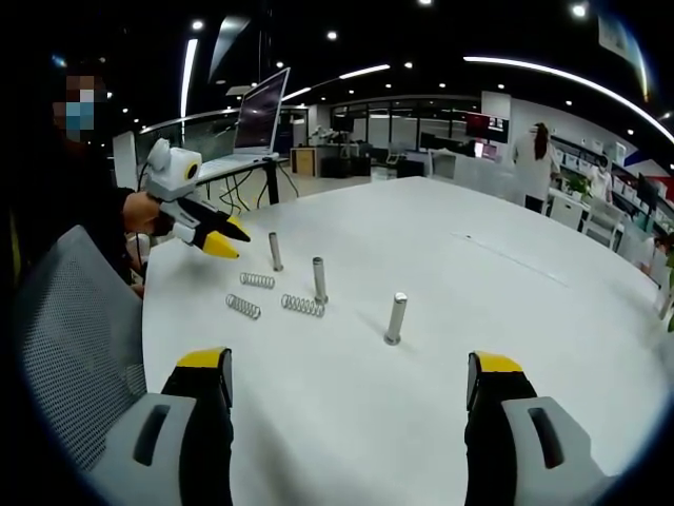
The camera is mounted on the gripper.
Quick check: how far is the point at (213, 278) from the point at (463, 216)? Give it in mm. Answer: That's roughly 613 millimeters.
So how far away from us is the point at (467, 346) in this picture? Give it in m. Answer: I'd say 0.199 meters.
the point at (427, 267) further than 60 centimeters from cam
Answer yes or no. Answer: No.
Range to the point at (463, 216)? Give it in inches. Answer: Around 21.9 inches.
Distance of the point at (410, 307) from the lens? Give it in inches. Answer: I'd estimate 10.2 inches.
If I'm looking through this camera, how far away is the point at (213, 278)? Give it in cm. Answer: Looks like 30.4 centimeters.
